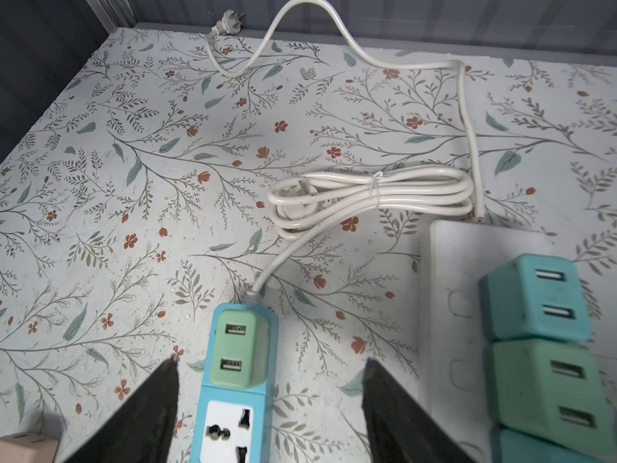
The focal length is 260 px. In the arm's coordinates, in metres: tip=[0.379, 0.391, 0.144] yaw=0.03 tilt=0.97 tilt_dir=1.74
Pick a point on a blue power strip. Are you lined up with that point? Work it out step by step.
Blue power strip: pixel (254, 399)
Where the gripper would land, going straight down: (299, 372)
Gap right in the picture ≈ -0.029 m
Gap up in the picture ≈ -0.016 m
Picture right, in the arm's axes = (cos(yaw), sin(yaw)) = (cos(0.03), sin(0.03)) = (1.000, 0.030)
Picture up, in the arm's axes = (-sin(yaw), cos(yaw)) = (-0.030, 1.000)
Move = gap right × picture right + gap up × picture up = -0.029 × (1.000, 0.030) + (-0.016) × (-0.030, 1.000) = (-0.029, -0.017) m
Target = tip + move = (0.379, 0.391) + (-0.029, -0.017) = (0.350, 0.374) m
Length of the move = √((-0.029)² + (-0.017)²) = 0.034 m
Lined up (within 0.02 m)? 0.034 ≥ 0.02, so no
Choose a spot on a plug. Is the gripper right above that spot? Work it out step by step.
Plug: pixel (532, 299)
Where the gripper would land, going straight down: (299, 372)
Gap right in the picture ≈ 0.129 m
Gap up in the picture ≈ 0.030 m
Picture right, in the arm's axes = (cos(yaw), sin(yaw)) = (cos(0.03), sin(0.03)) = (1.000, 0.030)
Picture up, in the arm's axes = (-sin(yaw), cos(yaw)) = (-0.030, 1.000)
Move = gap right × picture right + gap up × picture up = 0.129 × (1.000, 0.030) + 0.030 × (-0.030, 1.000) = (0.128, 0.034) m
Target = tip + move = (0.379, 0.391) + (0.128, 0.034) = (0.507, 0.425) m
Length of the move = √(0.128² + 0.034²) = 0.132 m
Lined up (within 0.02 m)? 0.132 ≥ 0.02, so no
